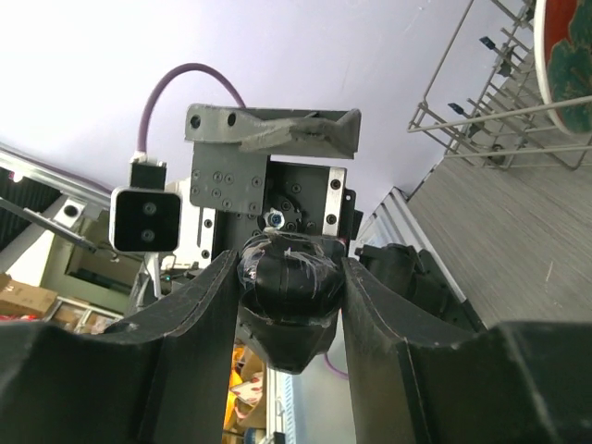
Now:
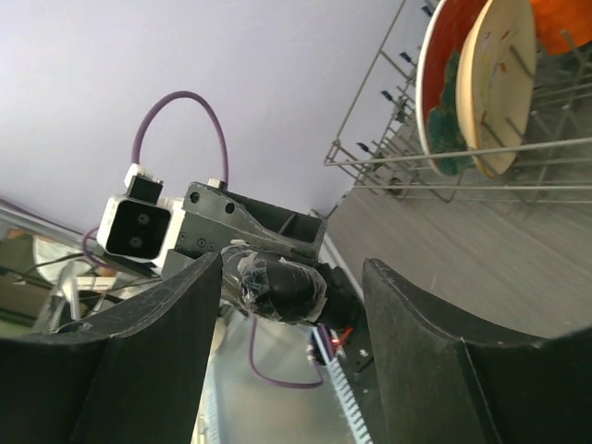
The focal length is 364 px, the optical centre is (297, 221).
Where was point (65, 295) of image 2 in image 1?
[149, 273]
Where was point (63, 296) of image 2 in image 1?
[148, 273]
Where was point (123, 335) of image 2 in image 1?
on the gripper
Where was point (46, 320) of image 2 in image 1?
[135, 296]
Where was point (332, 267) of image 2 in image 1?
[417, 250]
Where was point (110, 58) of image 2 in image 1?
[179, 34]
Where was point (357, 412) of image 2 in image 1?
hidden
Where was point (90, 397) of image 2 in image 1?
on the gripper
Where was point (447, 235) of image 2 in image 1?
[569, 213]
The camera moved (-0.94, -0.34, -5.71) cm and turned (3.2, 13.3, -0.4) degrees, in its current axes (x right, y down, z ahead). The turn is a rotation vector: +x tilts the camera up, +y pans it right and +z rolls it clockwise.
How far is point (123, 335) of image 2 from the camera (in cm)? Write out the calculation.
Same point in image 1: it moves with the camera, so can't triangulate
Estimated depth ~ 6.8 cm
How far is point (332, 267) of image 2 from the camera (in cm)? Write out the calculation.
Same point in image 1: (417, 250)
Lens distortion: small
With the camera's turn undone = (417, 250) rotated by (-3.2, -13.3, 0.4) degrees = (329, 269)
Shift in x = 329 - 332 = -3 px, too small to triangulate
Estimated depth ~ 70.3 cm
